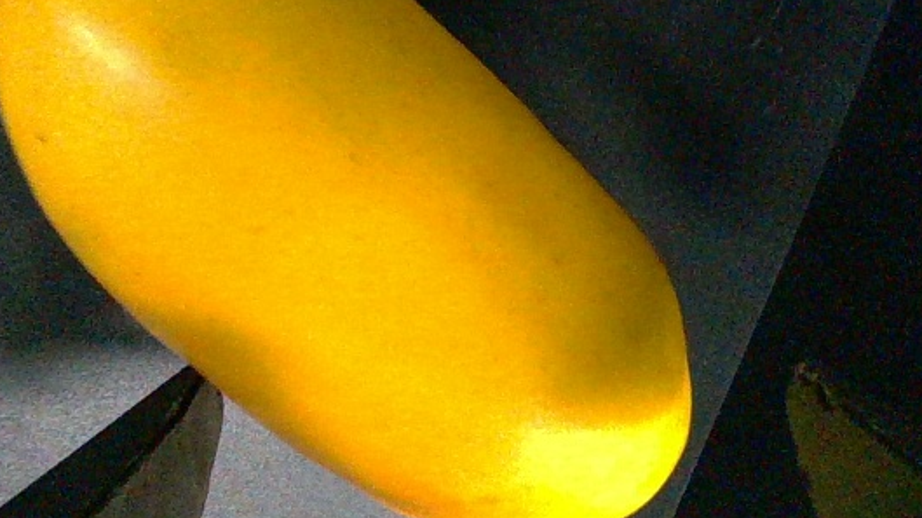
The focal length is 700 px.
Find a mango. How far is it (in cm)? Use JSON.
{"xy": [326, 197], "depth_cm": 7.1}
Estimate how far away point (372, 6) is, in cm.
7.7
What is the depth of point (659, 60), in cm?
13.9
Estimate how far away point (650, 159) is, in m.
0.144
